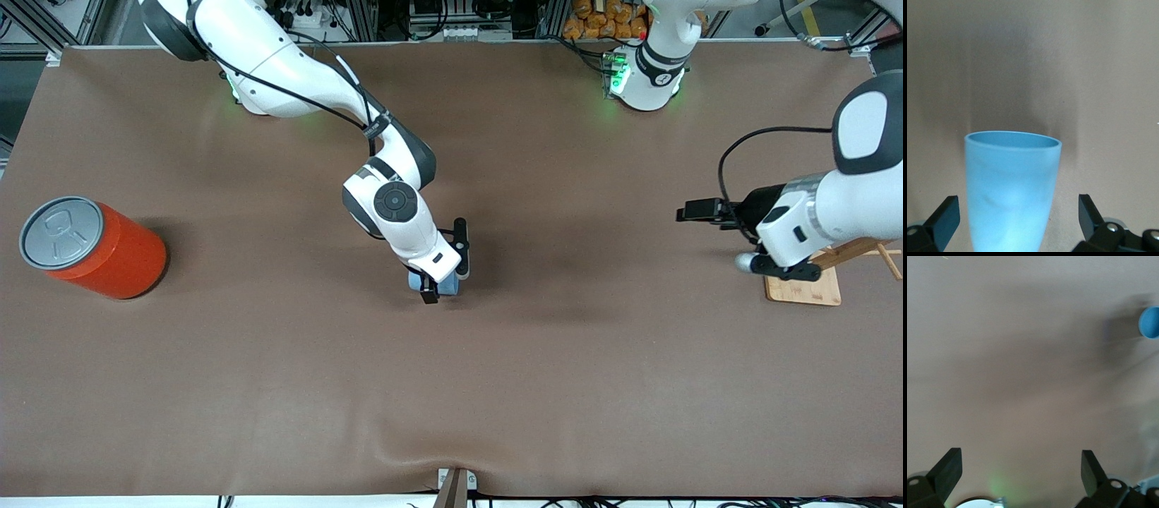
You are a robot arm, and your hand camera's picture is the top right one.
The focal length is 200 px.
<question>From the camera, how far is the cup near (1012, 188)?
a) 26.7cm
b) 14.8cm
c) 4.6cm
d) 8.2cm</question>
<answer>b</answer>
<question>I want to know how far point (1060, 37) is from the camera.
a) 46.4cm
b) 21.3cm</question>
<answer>b</answer>
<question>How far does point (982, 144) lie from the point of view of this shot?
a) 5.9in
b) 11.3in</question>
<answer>a</answer>
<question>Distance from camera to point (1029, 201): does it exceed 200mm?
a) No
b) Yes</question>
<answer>a</answer>
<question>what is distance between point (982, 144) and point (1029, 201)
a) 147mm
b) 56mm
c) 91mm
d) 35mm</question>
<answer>b</answer>
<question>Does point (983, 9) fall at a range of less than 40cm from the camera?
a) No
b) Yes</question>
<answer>b</answer>
